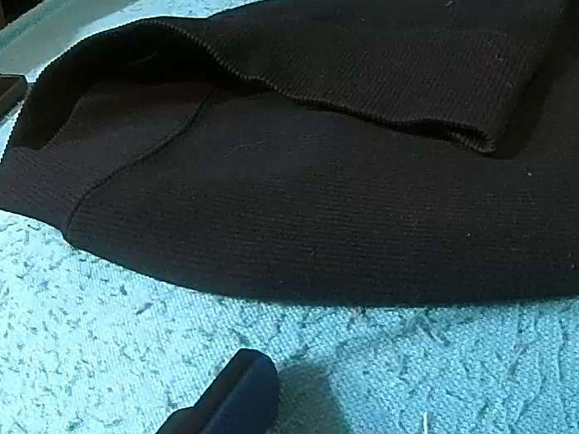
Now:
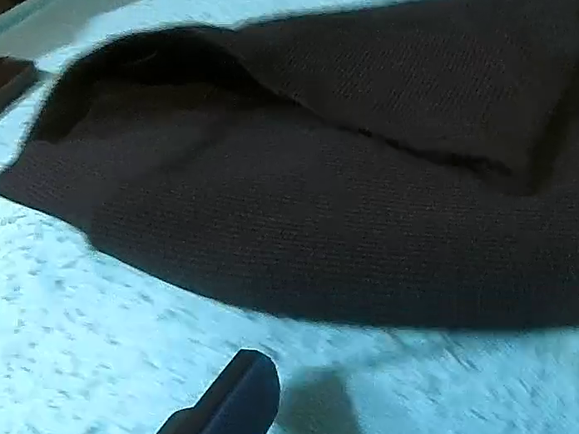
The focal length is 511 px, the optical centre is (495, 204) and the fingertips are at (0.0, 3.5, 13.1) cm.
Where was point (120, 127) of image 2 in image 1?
[102, 127]
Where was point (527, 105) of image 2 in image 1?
[502, 69]
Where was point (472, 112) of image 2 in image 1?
[446, 81]
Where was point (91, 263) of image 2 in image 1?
[73, 263]
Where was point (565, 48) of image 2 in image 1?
[546, 12]
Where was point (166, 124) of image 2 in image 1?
[154, 121]
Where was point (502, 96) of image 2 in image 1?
[480, 64]
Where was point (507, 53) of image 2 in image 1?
[482, 20]
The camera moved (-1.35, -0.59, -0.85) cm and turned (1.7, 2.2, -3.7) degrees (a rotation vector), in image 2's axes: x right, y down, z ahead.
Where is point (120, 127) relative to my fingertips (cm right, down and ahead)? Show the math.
Match in image 1: (102, 127)
Lens distortion: too large to triangulate
Estimated depth ~ 15.7 cm
Right of the camera ~ -14.5 cm
Down from the camera ~ -3.0 cm
From the fingertips = (right, down, depth) - fingertips = (-14.5, -3.0, 15.7) - (0.0, 3.5, 13.1) = (-14.5, -6.5, 2.6) cm
Between the fingers? no
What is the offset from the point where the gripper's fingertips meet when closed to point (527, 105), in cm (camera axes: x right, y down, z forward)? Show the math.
Match in image 1: (502, 69)
Lens distortion: small
Corrected for the turn = (502, 69) rotated by (-1.7, -2.2, 3.7) degrees = (491, 85)
Disparity in x = 491 - 527 = -36 px
Pixels from centre = 491 - 495 = -4 px
Depth = (focal length * move right - pixels from centre * move ahead) / disparity = (511 * (-1.35) - (-4) * (-0.85)) / (-36) = (-689.85 - 3.4) / (-36) = -693.25 / (-36) = 19.3 cm
Right of the camera = (x - centre x) * depth / focal length = (527 - 495) * 19.3 / 511 = 1.2 cm
Down from the camera = (y - centre y) * depth / focal length = (105 - 204) * 19.3 / 511 = -3.7 cm
From the fingertips = (right, down, depth) - fingertips = (1.2, -3.7, 19.3) - (0.0, 3.5, 13.1) = (1.2, -7.2, 6.2) cm
Between the fingers? no
